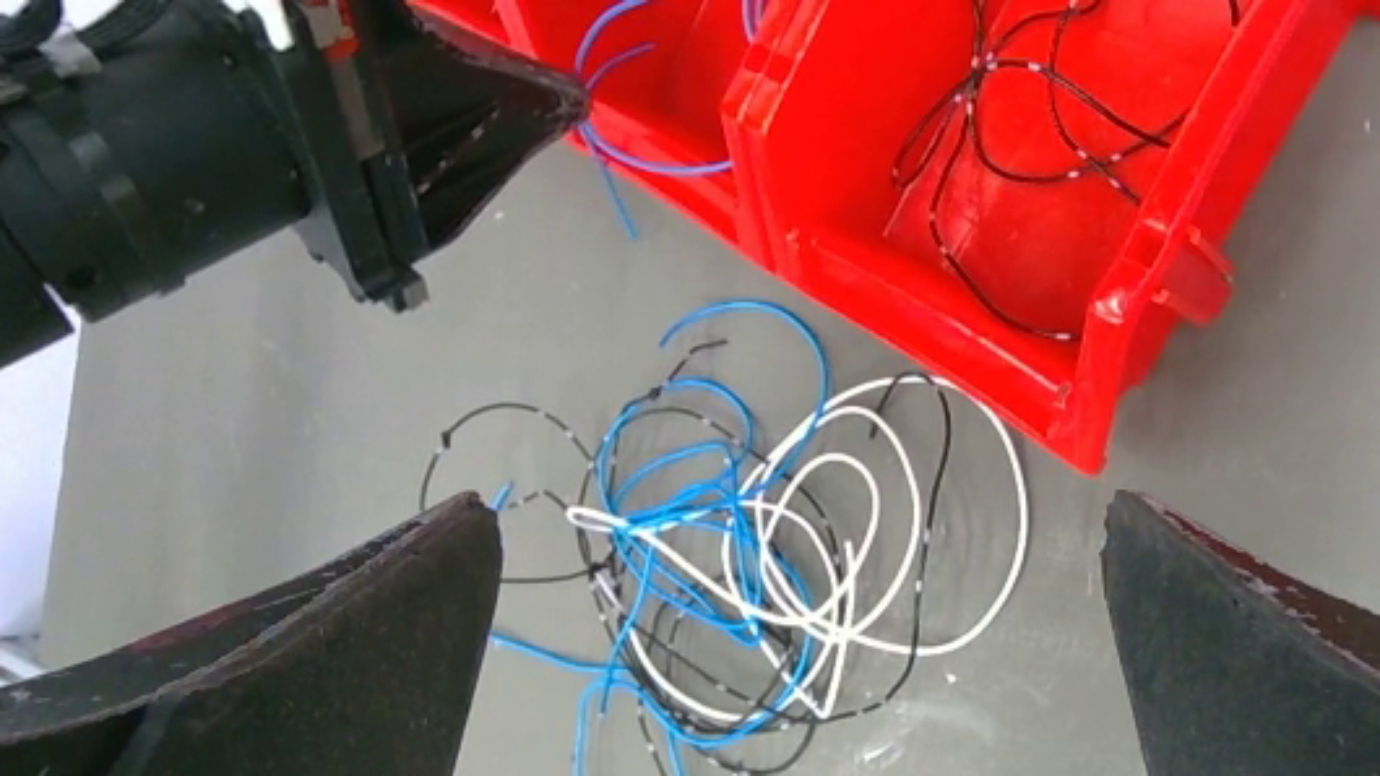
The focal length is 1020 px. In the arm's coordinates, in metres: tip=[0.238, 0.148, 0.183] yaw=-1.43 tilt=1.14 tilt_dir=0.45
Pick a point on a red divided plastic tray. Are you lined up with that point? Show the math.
Red divided plastic tray: at (863, 45)
Spot straight below the gripper: (1132, 532)
Offset right in the picture ≈ -0.050 m
Offset up in the picture ≈ 0.133 m
Picture right, in the arm's axes = (cos(yaw), sin(yaw)) = (cos(-1.43), sin(-1.43)) = (0.140, -0.990)
Picture up, in the arm's axes = (-sin(yaw), cos(yaw)) = (0.990, 0.140)
Move = offset right × picture right + offset up × picture up = -0.050 × (0.140, -0.990) + 0.133 × (0.990, 0.140) = (0.125, 0.068) m
Goal = tip + move = (0.238, 0.148) + (0.125, 0.068) = (0.363, 0.216) m
Length of the move = √(0.125² + 0.068²) = 0.142 m
Lined up (within 0.02 m)? 0.142 ≥ 0.02, so no
